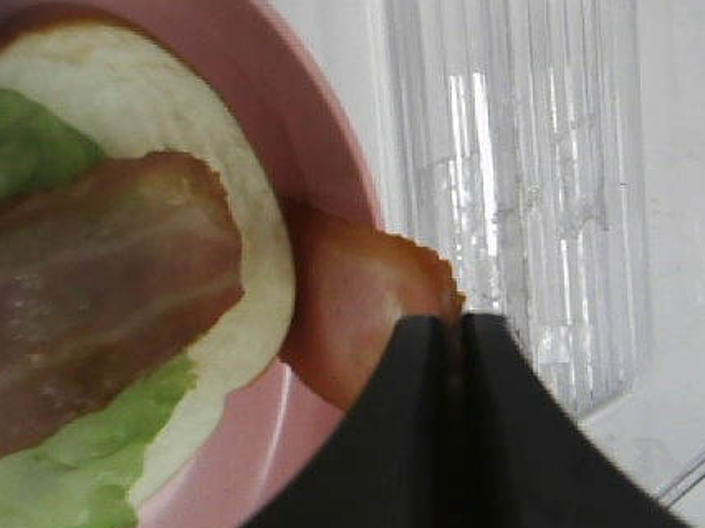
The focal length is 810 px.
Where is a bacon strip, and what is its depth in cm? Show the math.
Pixel: (60, 293)
Edge pixels: (20, 199), (97, 407)
Apparent span = √((97 - 20)² + (407 - 199)²) = 222 px
Real span ≈ 4.3 cm
Depth = focal length × real span / apparent span = 810 × 4.3 / 222 = 15.7 cm
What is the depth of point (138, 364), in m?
0.16
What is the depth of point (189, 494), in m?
0.20
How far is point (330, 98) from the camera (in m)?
0.19
